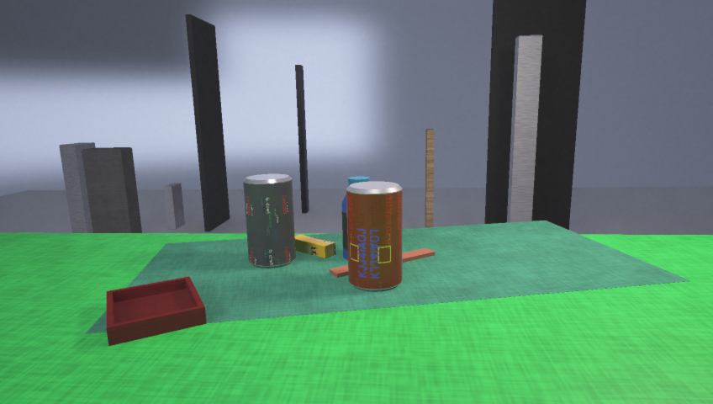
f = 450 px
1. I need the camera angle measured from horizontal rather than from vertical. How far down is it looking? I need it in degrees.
11
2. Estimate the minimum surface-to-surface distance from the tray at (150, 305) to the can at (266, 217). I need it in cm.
9.7
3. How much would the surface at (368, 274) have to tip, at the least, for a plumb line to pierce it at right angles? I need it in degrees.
90
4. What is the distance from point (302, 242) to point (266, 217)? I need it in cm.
9.7
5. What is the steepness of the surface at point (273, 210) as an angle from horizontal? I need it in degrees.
90
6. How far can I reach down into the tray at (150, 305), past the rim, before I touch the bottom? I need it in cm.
1.3
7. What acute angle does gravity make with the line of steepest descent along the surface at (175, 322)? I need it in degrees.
0
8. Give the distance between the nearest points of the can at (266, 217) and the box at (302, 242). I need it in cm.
2.0
